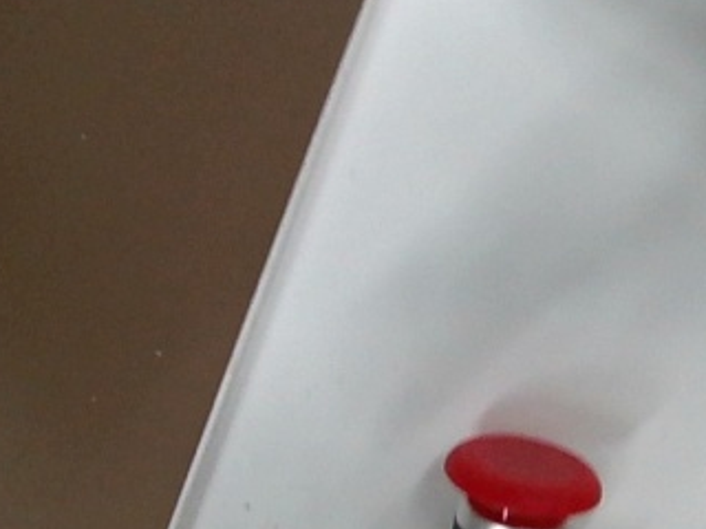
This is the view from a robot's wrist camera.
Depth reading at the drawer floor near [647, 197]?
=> 22.8 cm.
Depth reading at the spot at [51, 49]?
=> 36.8 cm.
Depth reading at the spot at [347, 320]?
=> 23.2 cm.
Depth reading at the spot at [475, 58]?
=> 22.2 cm.
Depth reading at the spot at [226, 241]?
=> 37.6 cm.
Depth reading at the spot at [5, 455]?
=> 40.1 cm.
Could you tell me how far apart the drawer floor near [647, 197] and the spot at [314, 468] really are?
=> 11.9 cm.
